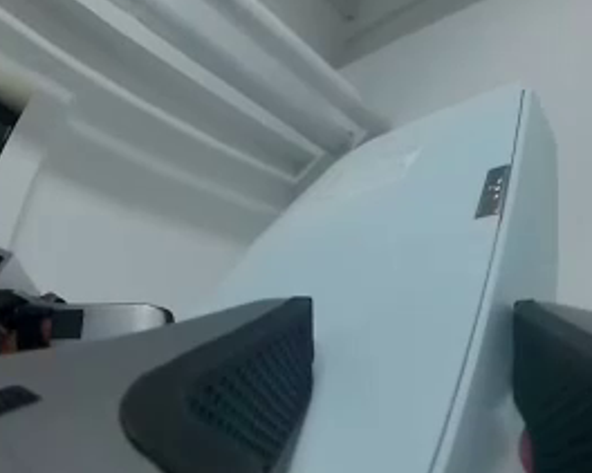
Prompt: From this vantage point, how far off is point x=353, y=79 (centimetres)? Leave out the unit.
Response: 153.5

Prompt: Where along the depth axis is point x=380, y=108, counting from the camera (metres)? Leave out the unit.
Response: 1.332

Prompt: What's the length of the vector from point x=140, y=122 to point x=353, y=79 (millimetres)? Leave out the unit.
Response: 976

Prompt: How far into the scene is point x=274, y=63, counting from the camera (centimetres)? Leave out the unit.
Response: 109.0

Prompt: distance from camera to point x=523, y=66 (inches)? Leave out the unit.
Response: 33.0

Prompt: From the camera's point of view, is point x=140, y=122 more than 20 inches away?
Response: yes

